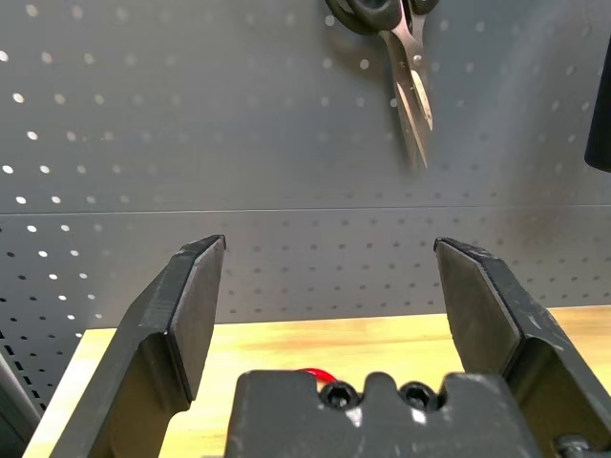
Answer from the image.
1. distance from camera to the point at <14, 236>?
(A) 11.0 inches
(B) 24.0 inches
A
2. What distance separates the point at <113, 289> from the point at <531, 167>?
(A) 1.6 inches
(B) 6.7 inches
(C) 3.2 inches
(D) 13.8 inches
D
3. Need depth of the point at <200, 172> from the camera.
(A) 6.0 inches
(B) 10.5 inches
(C) 3.4 inches
B
4. Is the point at <536, 325> farther from the camera than the point at <113, 289>?
(A) No
(B) Yes
A
5. how far away is the point at <14, 236> from the point at <536, 325>
(A) 13.0 inches
(B) 20.1 inches
A
6. I'd like to know the distance between the point at <468, 103> and the point at <200, 172>.
(A) 7.5 inches
(B) 13.4 inches
A
7. Work out how far the point at <468, 103> is from the camera's viewpoint.
(A) 40.4 inches
(B) 20.3 inches
(C) 5.1 inches
(D) 10.2 inches
D
8. How far off is the point at <531, 167> from whoever took this picture?
(A) 11.5 inches
(B) 23.9 inches
A
